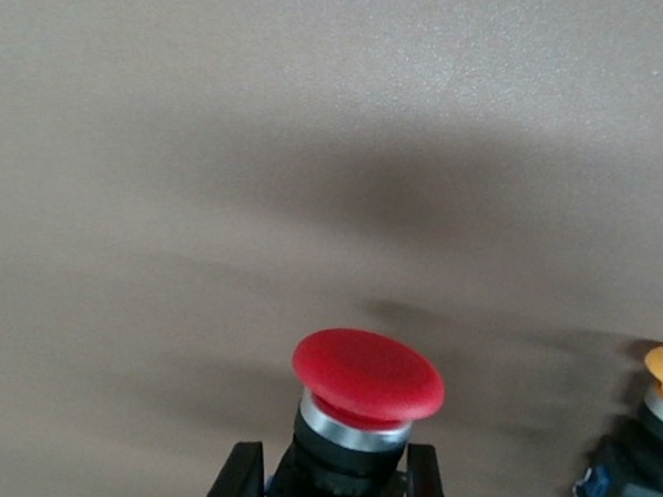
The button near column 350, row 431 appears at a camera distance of 0.15 m.
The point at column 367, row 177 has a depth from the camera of 0.20 m.
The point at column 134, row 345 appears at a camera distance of 0.23 m.
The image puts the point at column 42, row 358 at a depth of 0.23 m.
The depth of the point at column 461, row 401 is 0.21 m.
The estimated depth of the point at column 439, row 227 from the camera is 0.20 m.
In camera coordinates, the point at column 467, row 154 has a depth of 0.19 m.
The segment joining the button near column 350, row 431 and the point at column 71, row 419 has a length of 0.14 m.
